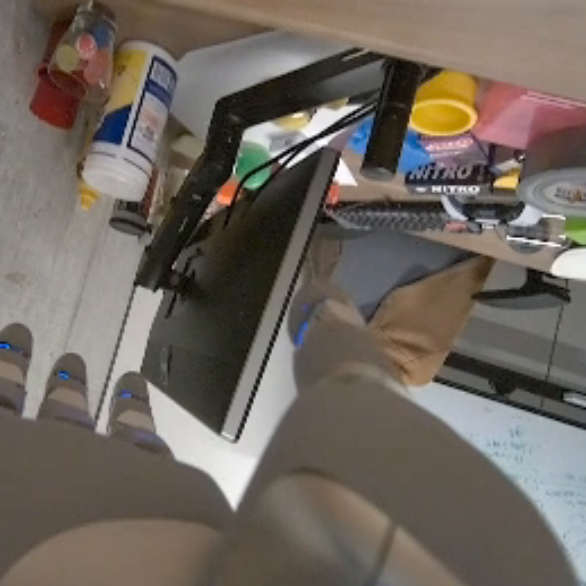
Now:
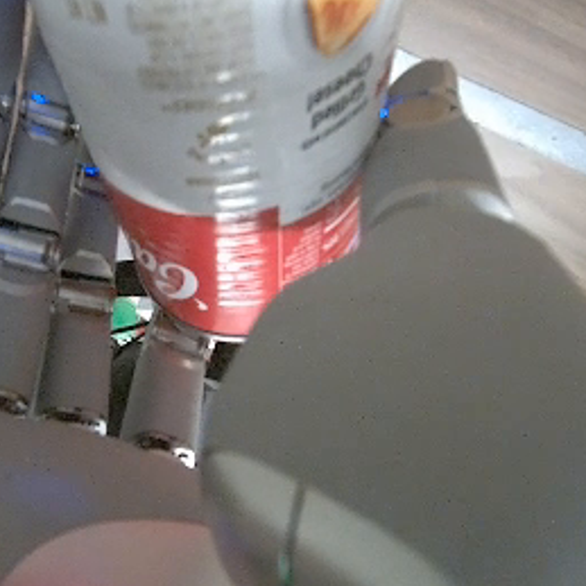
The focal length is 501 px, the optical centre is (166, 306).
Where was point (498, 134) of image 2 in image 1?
out of view
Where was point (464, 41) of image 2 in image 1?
out of view
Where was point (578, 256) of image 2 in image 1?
out of view
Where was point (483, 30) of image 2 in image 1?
out of view
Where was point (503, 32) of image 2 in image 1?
out of view
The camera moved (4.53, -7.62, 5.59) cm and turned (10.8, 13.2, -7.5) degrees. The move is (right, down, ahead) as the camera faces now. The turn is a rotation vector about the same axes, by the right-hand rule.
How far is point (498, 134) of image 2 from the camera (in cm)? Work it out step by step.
Match in image 1: out of view, so can't triangulate
Estimated depth ≈ 23.7 cm
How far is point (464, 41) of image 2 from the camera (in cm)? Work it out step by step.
Match in image 1: out of view, so can't triangulate
Estimated depth ≈ 20.8 cm
